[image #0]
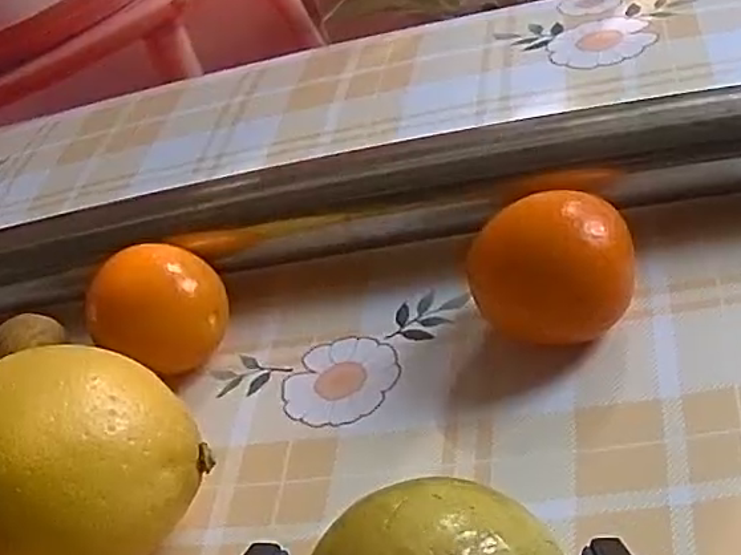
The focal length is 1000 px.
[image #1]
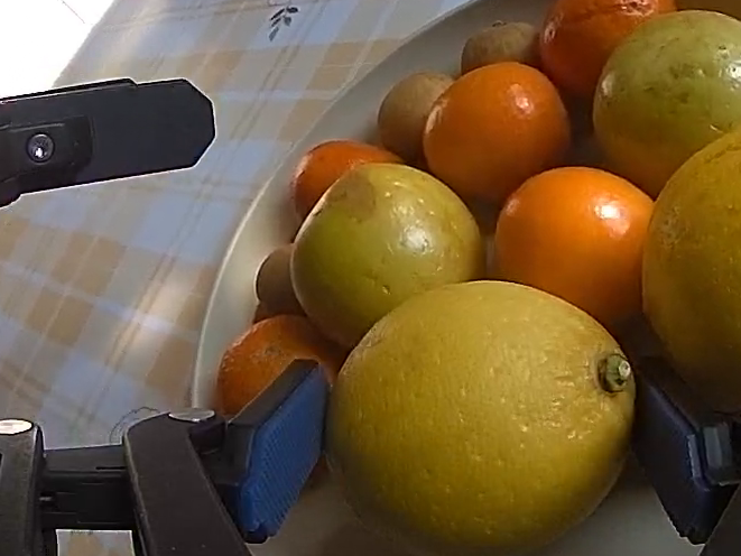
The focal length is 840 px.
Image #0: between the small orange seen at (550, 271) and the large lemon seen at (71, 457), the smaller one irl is the small orange.
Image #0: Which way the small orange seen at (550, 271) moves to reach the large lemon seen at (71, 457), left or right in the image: left.
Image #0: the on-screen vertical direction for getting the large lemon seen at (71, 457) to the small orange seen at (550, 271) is up
